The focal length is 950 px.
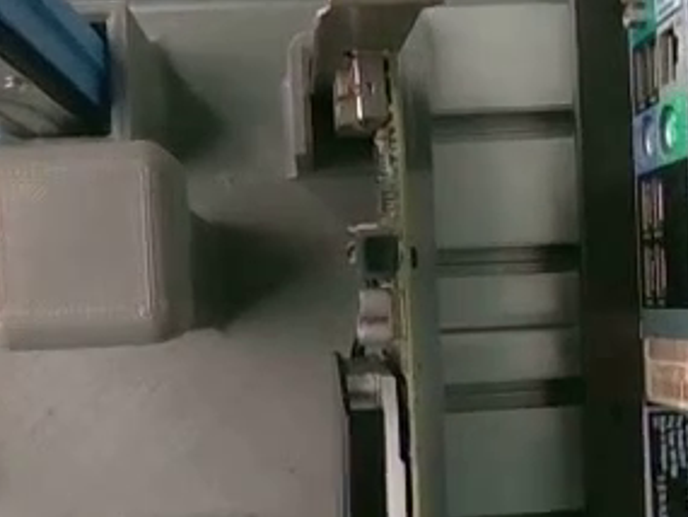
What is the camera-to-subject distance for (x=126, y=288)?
133 millimetres

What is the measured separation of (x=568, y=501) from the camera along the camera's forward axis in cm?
27.8

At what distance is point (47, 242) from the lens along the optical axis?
134mm

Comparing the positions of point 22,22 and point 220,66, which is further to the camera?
point 220,66

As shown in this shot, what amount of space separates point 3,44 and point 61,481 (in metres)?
0.14

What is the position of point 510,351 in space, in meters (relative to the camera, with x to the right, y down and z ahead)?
(0.049, 0.028, 0.280)

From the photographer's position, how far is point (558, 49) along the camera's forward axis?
0.932 feet

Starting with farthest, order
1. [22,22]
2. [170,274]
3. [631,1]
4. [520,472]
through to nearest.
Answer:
[520,472]
[631,1]
[22,22]
[170,274]

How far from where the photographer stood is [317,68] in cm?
22.4

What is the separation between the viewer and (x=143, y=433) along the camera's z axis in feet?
0.89

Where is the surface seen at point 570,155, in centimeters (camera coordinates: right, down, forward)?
(6.7, -3.0, 28.2)

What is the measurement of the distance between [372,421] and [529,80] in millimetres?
129

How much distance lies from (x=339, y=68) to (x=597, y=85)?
0.09m

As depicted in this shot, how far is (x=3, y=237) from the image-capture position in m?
0.13

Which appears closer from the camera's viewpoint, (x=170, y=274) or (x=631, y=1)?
(x=170, y=274)

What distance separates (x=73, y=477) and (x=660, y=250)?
17.5 cm

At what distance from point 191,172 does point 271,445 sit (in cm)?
8.2

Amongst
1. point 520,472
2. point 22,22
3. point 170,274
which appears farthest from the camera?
point 520,472

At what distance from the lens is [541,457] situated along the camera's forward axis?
0.914ft

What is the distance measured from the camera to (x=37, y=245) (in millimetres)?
134

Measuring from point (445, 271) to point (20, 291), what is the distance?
0.547 feet

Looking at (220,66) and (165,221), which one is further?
(220,66)

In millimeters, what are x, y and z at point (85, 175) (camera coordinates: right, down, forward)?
(-36, -11, 134)
